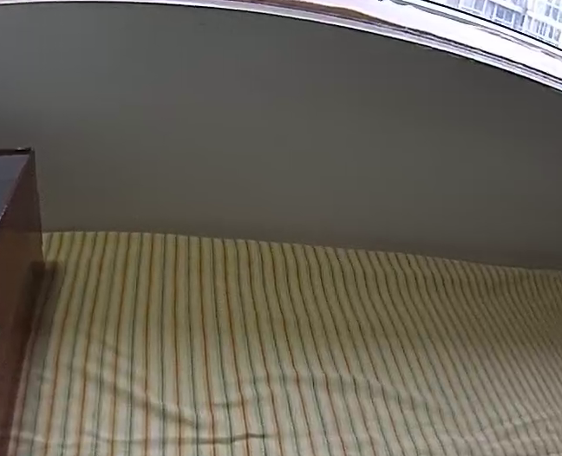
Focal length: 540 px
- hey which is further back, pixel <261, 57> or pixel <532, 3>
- pixel <532, 3>
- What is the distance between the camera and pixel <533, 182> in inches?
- around 18.2 in
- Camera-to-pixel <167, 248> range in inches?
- around 16.1 in
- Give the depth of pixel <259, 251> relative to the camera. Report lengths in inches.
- around 16.8 in
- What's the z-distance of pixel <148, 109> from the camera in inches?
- around 14.8 in
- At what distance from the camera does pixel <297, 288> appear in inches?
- around 15.7 in
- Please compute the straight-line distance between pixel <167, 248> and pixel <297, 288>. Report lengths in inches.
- around 4.1 in
